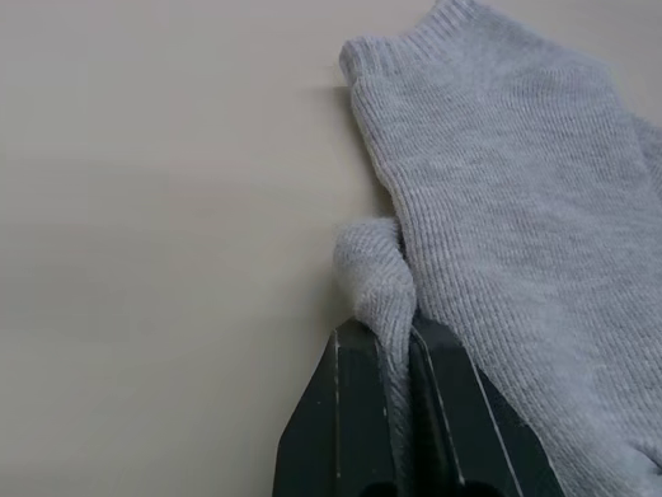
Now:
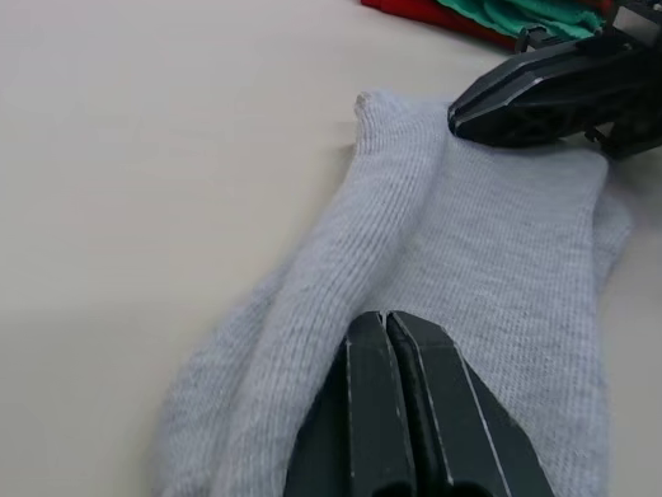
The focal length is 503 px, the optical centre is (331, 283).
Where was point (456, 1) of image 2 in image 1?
out of view
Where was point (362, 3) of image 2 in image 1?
out of view
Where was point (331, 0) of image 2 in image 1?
out of view
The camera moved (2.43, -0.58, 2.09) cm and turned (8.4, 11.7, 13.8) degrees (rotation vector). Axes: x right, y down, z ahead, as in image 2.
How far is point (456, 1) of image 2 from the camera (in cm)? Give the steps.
In image 1: out of view, so can't triangulate
Depth ≈ 29.4 cm
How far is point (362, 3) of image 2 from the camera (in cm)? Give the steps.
In image 1: out of view, so can't triangulate
Depth ≈ 30.6 cm
